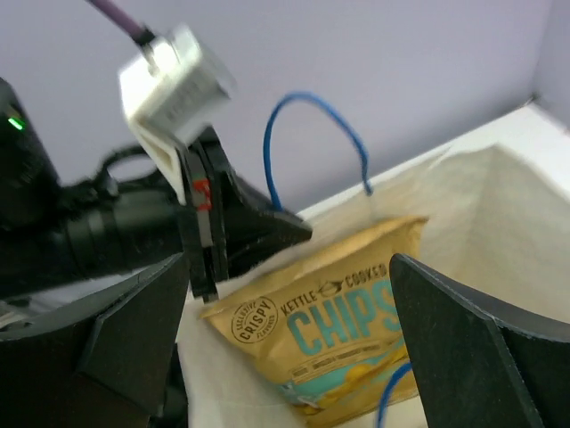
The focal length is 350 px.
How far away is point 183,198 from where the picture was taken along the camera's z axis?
0.185 metres

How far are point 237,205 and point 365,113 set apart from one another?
44.0 centimetres

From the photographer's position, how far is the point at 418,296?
4.63 inches

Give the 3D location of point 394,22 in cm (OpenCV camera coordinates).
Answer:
(14.4, -27.8, 49.0)

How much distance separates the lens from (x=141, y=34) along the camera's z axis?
0.165 metres

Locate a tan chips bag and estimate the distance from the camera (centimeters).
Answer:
(331, 332), 34.4 centimeters

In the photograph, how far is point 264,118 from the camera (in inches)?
21.28

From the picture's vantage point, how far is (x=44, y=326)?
72 mm

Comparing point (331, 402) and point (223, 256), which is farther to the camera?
point (331, 402)

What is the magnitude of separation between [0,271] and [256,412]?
230 millimetres

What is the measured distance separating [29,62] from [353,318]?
0.460 meters

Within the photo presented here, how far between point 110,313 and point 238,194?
13.2 centimetres

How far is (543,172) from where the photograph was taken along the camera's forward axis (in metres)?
0.552

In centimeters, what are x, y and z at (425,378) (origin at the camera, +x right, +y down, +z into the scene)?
(4.3, 5.1, 11.1)

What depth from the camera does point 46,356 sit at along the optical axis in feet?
0.208

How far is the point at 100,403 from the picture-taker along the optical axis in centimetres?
8.1

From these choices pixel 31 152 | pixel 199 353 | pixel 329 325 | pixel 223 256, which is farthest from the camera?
pixel 329 325

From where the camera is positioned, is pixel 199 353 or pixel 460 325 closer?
pixel 460 325
